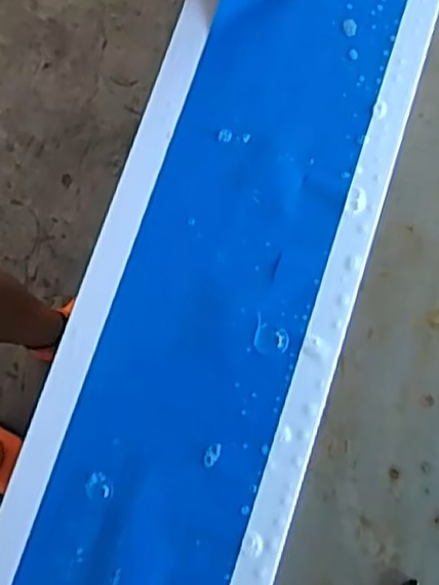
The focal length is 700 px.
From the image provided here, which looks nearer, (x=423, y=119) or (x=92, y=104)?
(x=423, y=119)

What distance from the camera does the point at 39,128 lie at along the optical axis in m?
1.353

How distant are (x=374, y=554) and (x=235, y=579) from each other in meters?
0.099

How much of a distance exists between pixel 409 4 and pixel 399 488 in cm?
37.3

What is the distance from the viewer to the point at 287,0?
1.785 feet

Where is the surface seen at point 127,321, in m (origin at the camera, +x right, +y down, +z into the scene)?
(-0.067, 0.020, 0.536)

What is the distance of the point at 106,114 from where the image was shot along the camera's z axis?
133.6cm

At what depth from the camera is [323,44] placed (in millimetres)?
539

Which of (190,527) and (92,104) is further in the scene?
(92,104)

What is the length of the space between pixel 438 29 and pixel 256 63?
0.150m

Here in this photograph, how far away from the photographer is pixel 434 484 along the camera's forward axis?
0.504 m

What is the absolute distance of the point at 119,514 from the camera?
52.0cm

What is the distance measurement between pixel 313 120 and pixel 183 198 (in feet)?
0.388

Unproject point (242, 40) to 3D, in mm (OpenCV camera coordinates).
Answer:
(19, -202, 544)

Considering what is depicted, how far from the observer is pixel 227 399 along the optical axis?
0.522 meters

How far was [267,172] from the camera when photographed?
53.6 cm

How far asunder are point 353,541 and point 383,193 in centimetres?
25.4

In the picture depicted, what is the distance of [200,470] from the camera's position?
51.8 centimetres

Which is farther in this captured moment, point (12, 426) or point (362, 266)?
point (12, 426)

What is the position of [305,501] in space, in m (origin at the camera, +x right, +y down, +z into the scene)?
(0.063, 0.148, 0.515)

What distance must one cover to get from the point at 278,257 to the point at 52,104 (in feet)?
3.166
